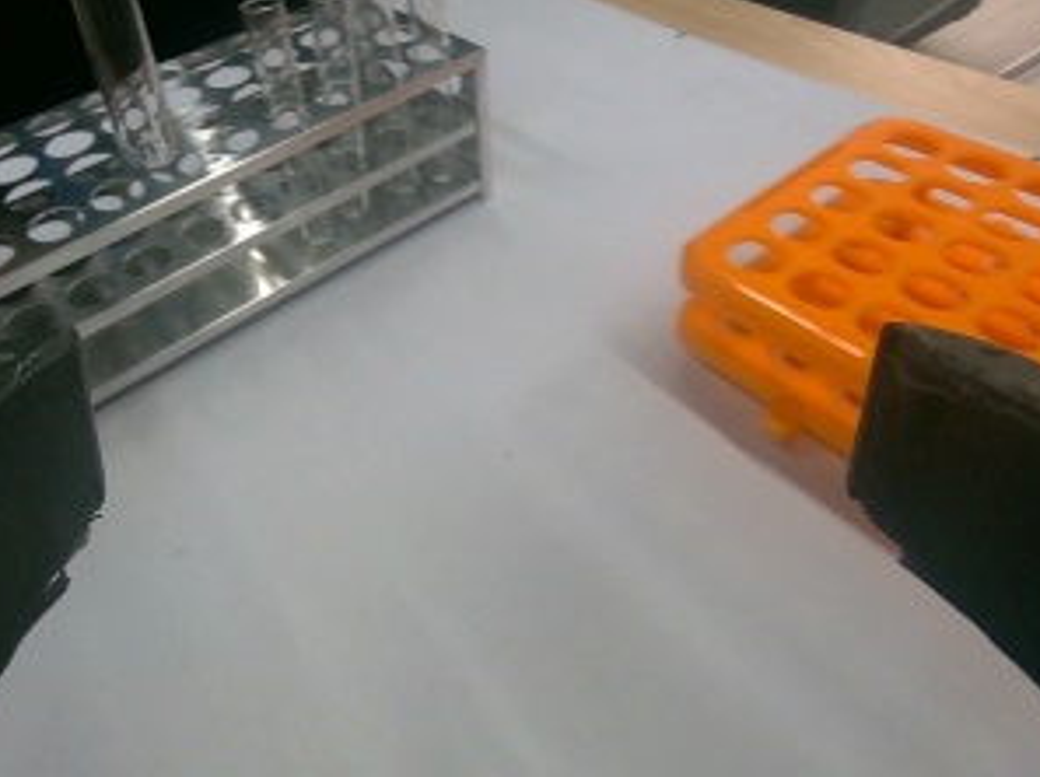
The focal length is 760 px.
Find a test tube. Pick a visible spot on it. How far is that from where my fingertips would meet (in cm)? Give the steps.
Where the fingertips would meet: at (479, 401), depth ≈ 11.2 cm
Test tube: at (134, 106), depth ≈ 27.3 cm
Forward = object depth - fingertip depth = 27.3 - 11.2 = 16.1 cm
Right of the fingertips ≈ -11.1 cm
Down from the fingertips ≈ -9.6 cm
Distance = √(forward² + right² + down²) = √(16.1² + (-11.1)² + (-9.6)²) = 21.8 cm
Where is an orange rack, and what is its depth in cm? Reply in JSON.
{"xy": [922, 225], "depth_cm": 24.4}
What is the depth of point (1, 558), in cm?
6.8
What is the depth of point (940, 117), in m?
0.403
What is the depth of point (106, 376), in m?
0.287
